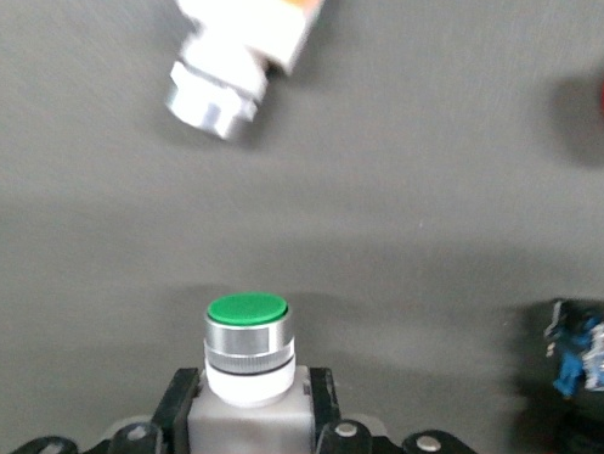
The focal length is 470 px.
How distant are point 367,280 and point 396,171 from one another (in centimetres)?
4.4

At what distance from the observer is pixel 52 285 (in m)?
0.185

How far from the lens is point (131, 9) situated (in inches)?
6.50

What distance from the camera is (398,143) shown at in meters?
0.175

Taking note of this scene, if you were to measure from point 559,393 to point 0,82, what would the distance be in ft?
0.823

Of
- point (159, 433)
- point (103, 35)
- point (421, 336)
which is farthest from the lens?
point (421, 336)

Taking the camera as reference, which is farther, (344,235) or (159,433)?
(344,235)

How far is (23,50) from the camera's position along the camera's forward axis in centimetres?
16.8

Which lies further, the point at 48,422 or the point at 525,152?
the point at 48,422

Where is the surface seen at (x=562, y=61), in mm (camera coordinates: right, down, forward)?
(92, -58, 170)

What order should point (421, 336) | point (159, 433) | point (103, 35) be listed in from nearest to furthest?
point (159, 433), point (103, 35), point (421, 336)

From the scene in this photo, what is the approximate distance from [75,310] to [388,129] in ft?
0.468

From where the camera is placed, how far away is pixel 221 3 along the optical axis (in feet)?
0.453

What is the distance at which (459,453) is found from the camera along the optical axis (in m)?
0.106

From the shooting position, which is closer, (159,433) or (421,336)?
(159,433)

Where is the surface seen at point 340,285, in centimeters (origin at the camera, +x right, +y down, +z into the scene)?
(1.5, 2.3, 18.6)

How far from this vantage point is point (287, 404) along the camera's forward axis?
5.29 inches

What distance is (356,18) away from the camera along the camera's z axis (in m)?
0.166

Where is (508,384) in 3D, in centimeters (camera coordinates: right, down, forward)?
(8.5, 6.5, 19.4)

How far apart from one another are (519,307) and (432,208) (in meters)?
0.054

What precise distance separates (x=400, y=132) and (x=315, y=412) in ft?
0.335

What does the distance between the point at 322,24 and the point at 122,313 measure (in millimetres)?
134

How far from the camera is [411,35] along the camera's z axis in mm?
167
